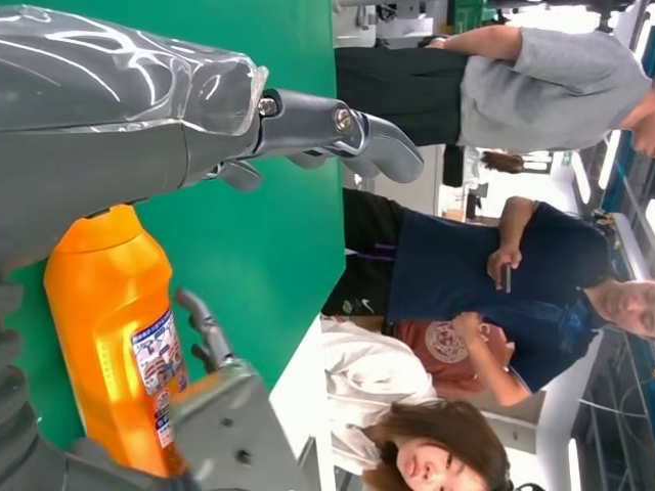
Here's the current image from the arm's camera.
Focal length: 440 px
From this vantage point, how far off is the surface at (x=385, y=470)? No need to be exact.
It's roughly 1048 mm from the lens.

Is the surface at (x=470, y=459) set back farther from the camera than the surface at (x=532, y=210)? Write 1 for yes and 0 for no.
0

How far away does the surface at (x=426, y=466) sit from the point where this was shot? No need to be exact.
It's roughly 952 mm from the lens.

